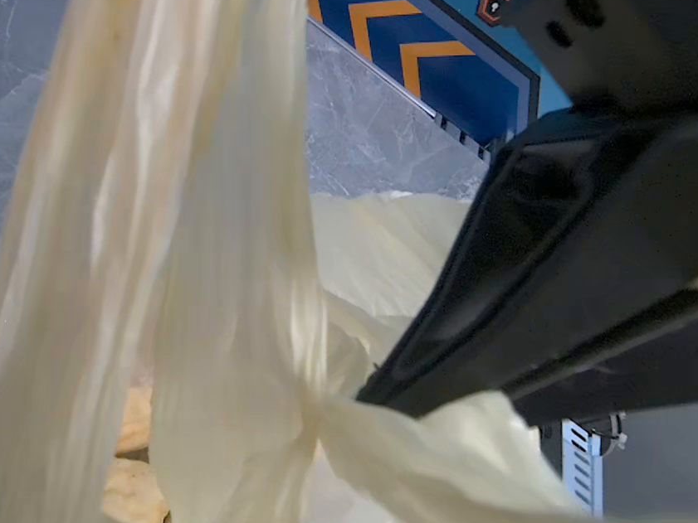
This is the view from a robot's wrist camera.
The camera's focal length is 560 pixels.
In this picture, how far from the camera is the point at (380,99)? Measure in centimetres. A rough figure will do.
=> 65 cm
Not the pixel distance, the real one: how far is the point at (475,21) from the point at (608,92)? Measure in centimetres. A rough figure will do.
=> 63 cm
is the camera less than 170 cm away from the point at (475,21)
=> yes
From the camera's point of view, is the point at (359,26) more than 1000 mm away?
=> no
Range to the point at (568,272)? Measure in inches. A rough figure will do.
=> 4 in
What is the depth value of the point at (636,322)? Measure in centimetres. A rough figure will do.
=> 12 cm
